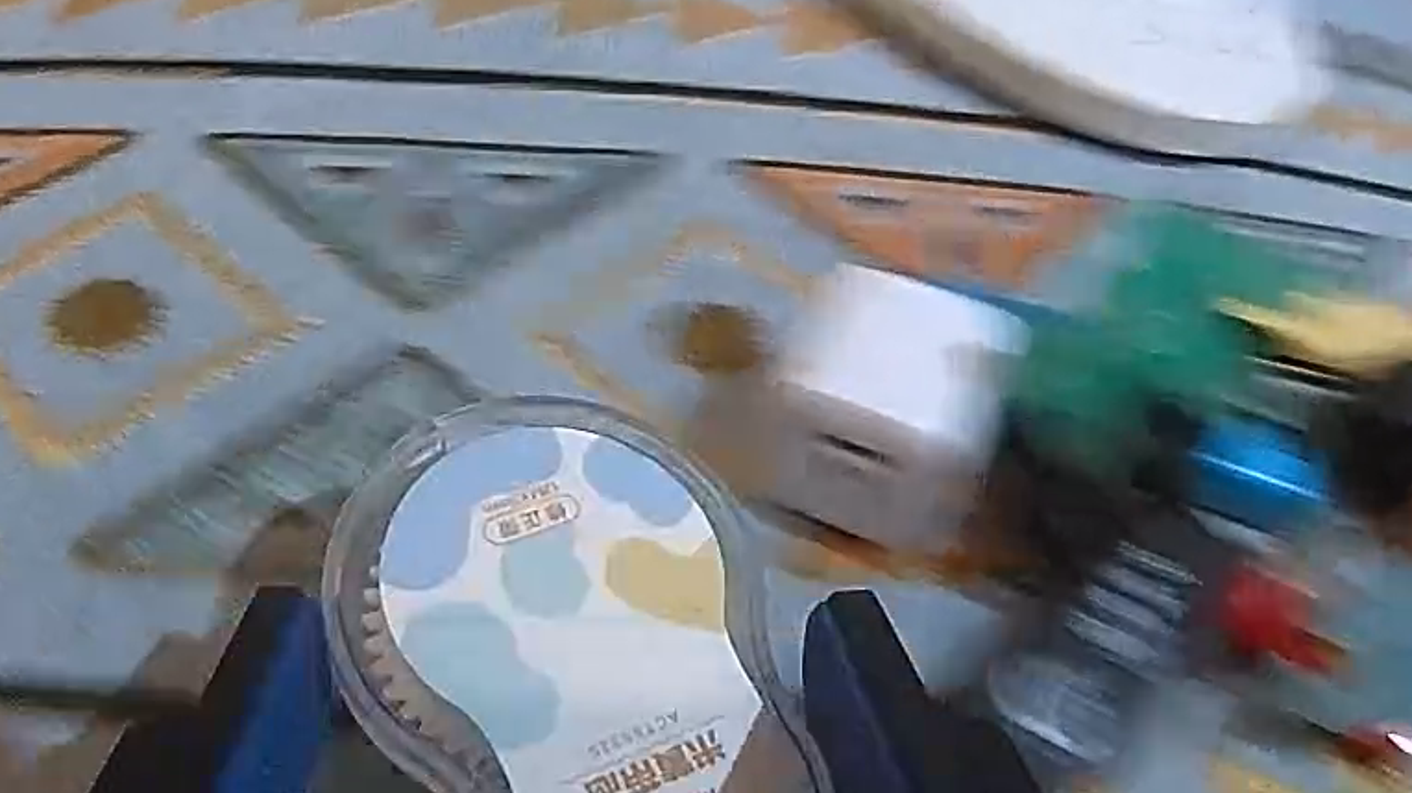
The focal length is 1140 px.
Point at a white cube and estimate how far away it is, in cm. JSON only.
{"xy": [886, 413], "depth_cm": 14.5}
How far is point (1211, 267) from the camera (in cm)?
14.1
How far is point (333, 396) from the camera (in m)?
0.17
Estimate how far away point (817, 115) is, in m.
0.23
